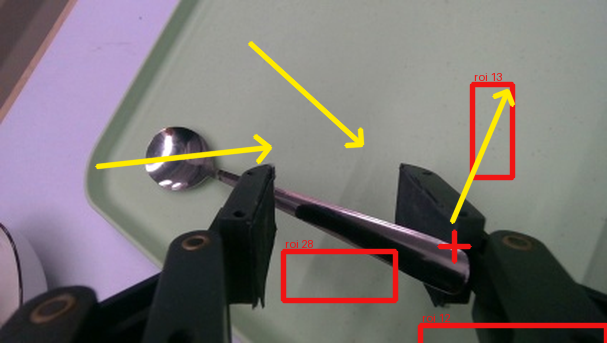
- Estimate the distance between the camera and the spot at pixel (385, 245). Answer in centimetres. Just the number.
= 7.6
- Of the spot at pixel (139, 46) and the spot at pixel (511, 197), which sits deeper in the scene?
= spot at pixel (139, 46)
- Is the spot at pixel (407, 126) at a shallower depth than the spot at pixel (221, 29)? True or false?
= true
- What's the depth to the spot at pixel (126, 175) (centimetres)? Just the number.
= 20.2
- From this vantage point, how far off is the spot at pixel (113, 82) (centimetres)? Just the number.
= 24.9
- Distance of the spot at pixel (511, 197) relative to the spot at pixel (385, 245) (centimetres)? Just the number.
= 6.5
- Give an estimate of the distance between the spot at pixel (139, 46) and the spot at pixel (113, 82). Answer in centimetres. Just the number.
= 3.6
